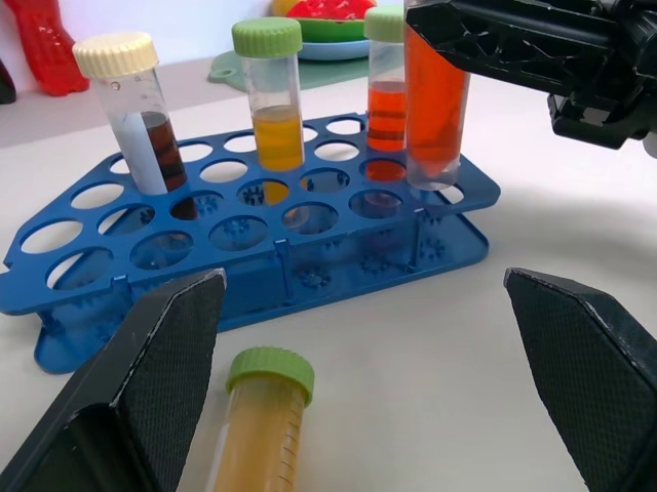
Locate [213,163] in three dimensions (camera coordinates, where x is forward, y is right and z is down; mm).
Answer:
(250, -71, -52)

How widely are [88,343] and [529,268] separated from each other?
228 millimetres

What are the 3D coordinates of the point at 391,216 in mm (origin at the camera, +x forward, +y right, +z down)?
(204, 31, -16)

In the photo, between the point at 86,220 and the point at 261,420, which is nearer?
the point at 261,420

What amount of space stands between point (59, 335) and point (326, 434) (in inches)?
5.51

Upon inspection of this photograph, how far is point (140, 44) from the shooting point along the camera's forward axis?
179 mm

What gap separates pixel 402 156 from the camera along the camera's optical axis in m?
0.245

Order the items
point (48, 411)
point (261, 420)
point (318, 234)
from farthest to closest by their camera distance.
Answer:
point (318, 234) → point (261, 420) → point (48, 411)

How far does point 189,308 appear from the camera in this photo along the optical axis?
0.260ft

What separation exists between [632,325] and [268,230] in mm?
151

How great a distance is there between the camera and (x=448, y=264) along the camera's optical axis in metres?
0.223

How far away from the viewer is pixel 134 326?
6.8 cm

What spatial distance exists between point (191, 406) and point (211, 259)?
0.345 ft

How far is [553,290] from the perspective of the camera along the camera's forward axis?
8.2 cm

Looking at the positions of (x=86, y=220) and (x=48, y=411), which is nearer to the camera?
(x=48, y=411)

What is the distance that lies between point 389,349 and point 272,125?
13.2 centimetres

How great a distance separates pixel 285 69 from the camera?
0.200 metres

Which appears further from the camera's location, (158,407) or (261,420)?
(261,420)

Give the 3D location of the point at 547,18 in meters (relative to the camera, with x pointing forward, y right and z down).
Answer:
(0.137, 0.074, -0.078)

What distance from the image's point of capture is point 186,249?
0.664 ft

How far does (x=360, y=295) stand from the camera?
21.3 cm

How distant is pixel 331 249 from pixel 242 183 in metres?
0.063

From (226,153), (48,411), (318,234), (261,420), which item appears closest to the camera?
(48,411)
